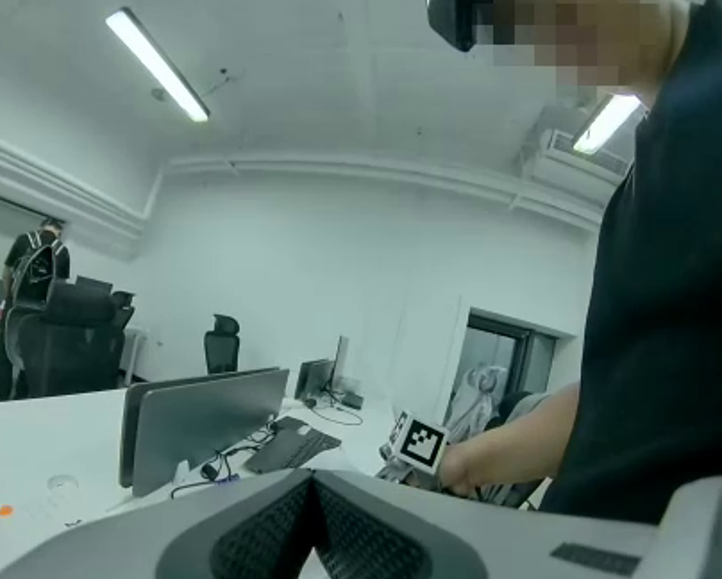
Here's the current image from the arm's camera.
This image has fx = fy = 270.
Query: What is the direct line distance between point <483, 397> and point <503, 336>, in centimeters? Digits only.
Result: 161.5
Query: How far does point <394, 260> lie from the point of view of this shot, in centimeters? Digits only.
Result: 274.2
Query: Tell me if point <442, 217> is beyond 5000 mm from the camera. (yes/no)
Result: no
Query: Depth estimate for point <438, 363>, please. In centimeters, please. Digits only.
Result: 246.4
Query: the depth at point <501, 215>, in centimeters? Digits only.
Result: 277.7
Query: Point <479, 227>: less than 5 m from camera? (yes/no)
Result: yes
